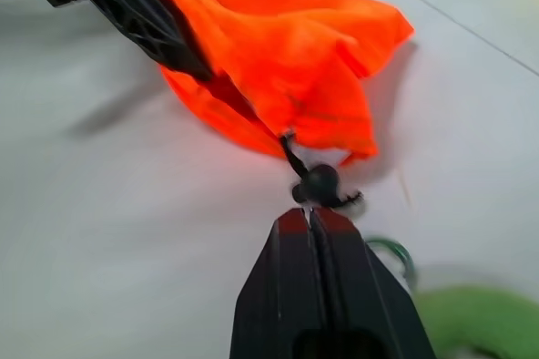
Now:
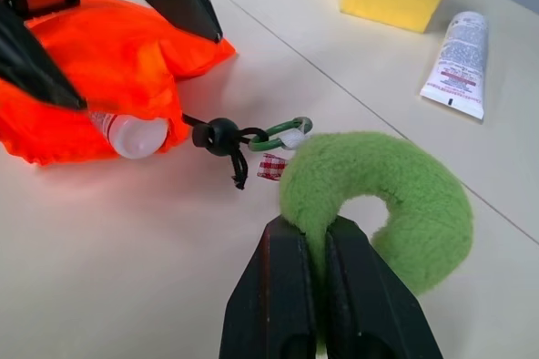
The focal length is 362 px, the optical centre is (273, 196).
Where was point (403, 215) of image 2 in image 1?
out of view
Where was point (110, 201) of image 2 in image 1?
hidden
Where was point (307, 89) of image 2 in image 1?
[510, 84]
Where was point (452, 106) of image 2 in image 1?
out of view
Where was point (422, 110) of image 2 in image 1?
out of view
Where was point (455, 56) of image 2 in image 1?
out of view
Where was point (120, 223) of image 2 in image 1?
hidden
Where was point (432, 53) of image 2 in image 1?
out of view
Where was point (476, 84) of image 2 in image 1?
out of view
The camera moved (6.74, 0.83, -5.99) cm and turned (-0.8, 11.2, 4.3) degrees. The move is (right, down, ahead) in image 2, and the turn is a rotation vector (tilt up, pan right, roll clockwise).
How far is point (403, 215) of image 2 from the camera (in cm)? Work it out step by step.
Same point in image 1: out of view, so can't triangulate
Estimated depth ≈ 9.2 cm
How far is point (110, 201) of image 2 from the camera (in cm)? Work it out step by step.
Same point in image 1: hidden, so can't triangulate
Estimated depth ≈ 20.6 cm
